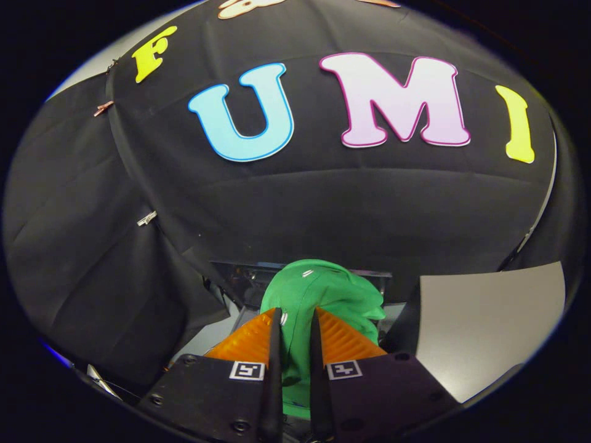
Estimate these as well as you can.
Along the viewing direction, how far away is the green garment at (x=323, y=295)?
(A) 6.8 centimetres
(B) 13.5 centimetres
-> B
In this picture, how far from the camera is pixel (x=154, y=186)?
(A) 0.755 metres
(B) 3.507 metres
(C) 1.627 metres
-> A
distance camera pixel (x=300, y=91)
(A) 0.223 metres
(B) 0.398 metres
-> B
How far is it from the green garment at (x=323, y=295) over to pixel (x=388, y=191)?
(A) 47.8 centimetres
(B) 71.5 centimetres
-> A
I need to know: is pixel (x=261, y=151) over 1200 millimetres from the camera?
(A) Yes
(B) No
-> B
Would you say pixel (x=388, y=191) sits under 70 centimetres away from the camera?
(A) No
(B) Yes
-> B
